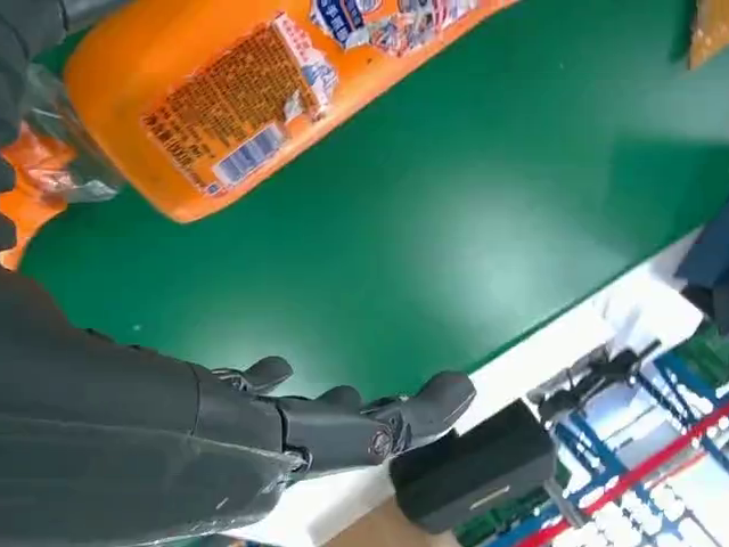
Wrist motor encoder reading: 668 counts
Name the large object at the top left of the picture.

It is an orange bottle with worn, torn labels.

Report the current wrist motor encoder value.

668 counts

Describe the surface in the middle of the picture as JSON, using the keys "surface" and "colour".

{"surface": "smooth tabletop", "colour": "green"}

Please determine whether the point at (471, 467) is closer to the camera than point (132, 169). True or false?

False.

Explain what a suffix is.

A suffix is a group of letters added to the end of a word to change its meaning or grammatical role.

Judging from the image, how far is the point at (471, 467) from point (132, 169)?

They're about 69.9 centimeters apart.

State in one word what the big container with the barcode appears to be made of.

Plastic

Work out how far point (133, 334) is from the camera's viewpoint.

34.7 centimeters, roughly.

